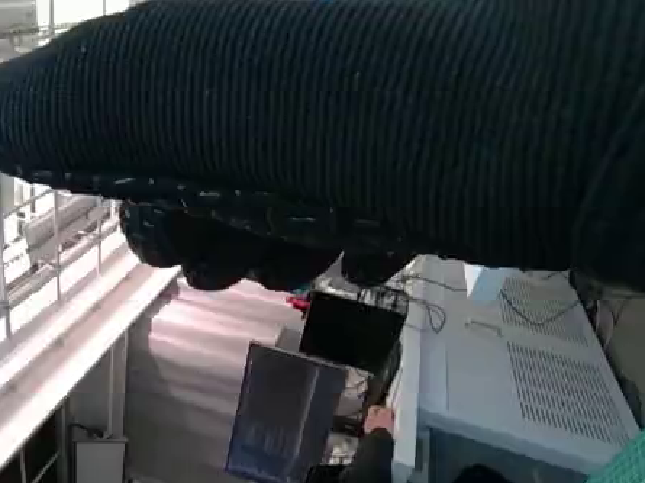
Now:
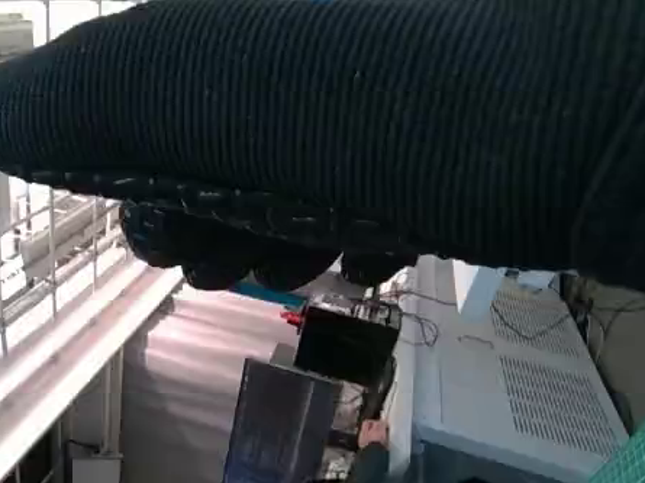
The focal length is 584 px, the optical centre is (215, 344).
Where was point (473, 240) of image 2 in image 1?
on the gripper
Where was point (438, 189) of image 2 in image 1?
on the gripper
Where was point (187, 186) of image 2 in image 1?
on the gripper
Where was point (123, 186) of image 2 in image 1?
on the gripper
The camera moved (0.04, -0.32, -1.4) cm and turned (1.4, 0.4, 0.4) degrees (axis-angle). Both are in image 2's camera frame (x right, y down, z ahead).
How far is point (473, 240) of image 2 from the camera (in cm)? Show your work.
Match in image 1: it moves with the camera, so can't triangulate
Depth ≈ 5.9 cm
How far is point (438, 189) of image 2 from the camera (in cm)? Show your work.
Match in image 1: it moves with the camera, so can't triangulate
Depth ≈ 5.8 cm
